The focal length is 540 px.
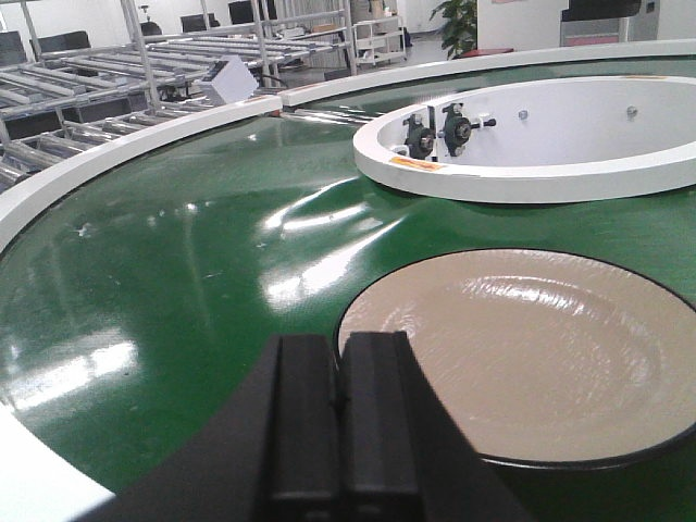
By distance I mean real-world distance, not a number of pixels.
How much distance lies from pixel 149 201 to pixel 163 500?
2.672 ft

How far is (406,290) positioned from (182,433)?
18.2 centimetres

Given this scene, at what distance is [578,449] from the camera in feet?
0.871

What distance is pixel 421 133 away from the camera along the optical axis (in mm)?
1002

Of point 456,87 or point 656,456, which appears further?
point 456,87

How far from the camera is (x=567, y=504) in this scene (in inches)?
10.11

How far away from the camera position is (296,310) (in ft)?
1.550

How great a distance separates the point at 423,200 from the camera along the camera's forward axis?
0.683 m

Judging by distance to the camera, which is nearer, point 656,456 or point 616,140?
point 656,456

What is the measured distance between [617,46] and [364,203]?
3.795 feet

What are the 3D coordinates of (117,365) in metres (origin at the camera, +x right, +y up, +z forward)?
(-0.174, -0.101, 0.429)

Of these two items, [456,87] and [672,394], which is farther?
[456,87]

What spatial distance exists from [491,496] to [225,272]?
51.1cm

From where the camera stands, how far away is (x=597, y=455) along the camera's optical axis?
260 millimetres

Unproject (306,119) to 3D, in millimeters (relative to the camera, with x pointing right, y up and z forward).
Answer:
(-73, 286, 1279)

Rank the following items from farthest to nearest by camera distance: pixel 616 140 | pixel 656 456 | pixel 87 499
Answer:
pixel 616 140 > pixel 87 499 > pixel 656 456

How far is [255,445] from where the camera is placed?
0.264ft

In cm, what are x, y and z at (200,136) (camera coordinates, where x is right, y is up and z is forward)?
(-31.4, 23.7, 123.8)

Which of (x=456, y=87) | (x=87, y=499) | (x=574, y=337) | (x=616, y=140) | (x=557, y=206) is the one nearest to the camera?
(x=87, y=499)

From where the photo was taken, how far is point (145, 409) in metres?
0.375

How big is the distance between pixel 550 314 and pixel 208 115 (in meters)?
1.084

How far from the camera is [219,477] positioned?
0.073m
